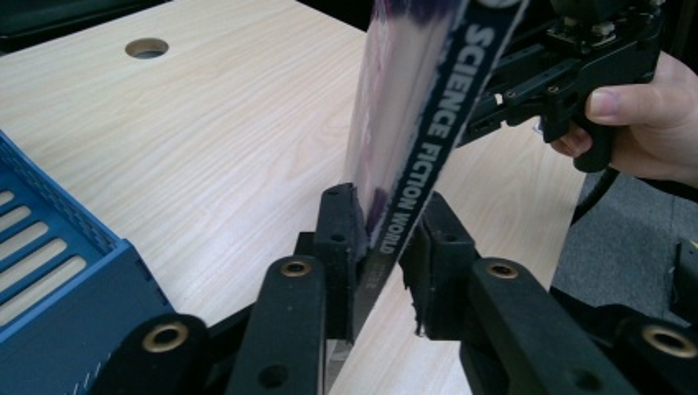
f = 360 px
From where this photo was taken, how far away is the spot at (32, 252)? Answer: Around 26.2 centimetres.
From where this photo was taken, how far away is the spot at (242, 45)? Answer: Around 47.3 centimetres.
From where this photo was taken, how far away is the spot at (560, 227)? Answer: Around 34.5 centimetres.
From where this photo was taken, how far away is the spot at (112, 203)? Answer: Around 29.8 centimetres.
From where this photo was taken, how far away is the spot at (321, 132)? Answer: Around 38.4 centimetres.
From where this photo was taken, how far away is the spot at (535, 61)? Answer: Around 23.9 centimetres.
